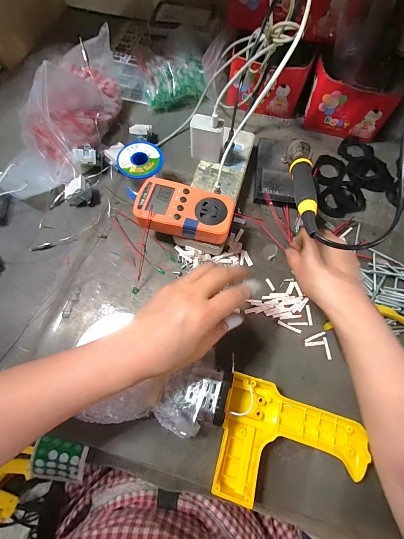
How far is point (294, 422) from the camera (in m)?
0.253
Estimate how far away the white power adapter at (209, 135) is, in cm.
37.3
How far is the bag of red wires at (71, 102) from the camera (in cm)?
39.4
